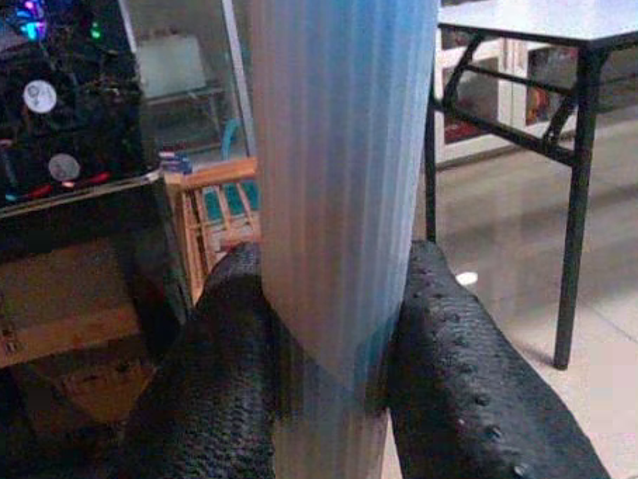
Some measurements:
**Question:** Pixel (359, 82) is how far from the pale broom pole at pixel (339, 174), in centimetres? Tell me briefly.
**Answer:** Estimated: 1.1 centimetres.

**Question:** How far away from the viewer does the pale broom pole at pixel (339, 174) sit, in centimetres? Tell me briefly.
**Answer:** 7.0 centimetres or so.

**Question:** Depth estimate for pixel (575, 193), please. (in centimetres) Tell me briefly.
**Answer:** Maybe 111.8 centimetres.

**Question:** Check: pixel (117, 360) nearer than 56 centimetres to camera? True or false?
**Answer:** false

**Question:** How far off is pixel (118, 322) from whoever took this picture, in centimetres? Tell me briefly.
**Answer:** 87.3 centimetres.

**Question:** Pixel (364, 273) nearer to the lens than pixel (31, 437)? True or false?
**Answer:** true

**Question:** Estimate the real-world distance between pixel (575, 193) and pixel (117, 360). (in centimetres) Tell me briefly.
**Answer:** Estimated: 89.6 centimetres.

**Question:** From this vantage point, how far off is pixel (359, 82), in centimetres? Tell me briefly.
**Answer:** Roughly 6.5 centimetres.

